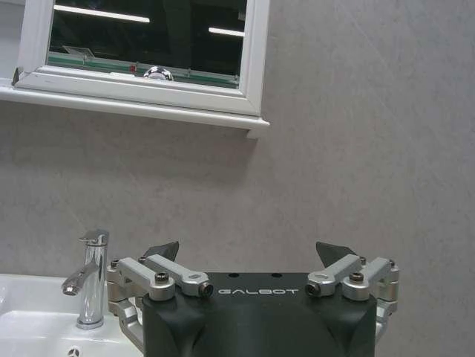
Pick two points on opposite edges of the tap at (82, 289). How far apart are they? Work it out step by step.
True size ≈ 18.5 cm
Opposite edges: (80, 327), (87, 233)
Size in pixels = √((87 - 80)² + (327 - 233)²) = 94 px
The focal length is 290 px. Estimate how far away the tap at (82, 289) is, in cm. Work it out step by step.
Distance from the camera = focal length · true size / size in pixels = 290 · 18.5 / 94 = 57.1 cm
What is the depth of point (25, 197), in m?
0.635
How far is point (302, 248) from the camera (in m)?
0.677
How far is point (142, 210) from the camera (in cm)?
65.2
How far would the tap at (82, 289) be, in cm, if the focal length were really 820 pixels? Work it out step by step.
Distance from the camera = focal length · true size / size in pixels = 820 · 18.5 / 94 = 161.4 cm
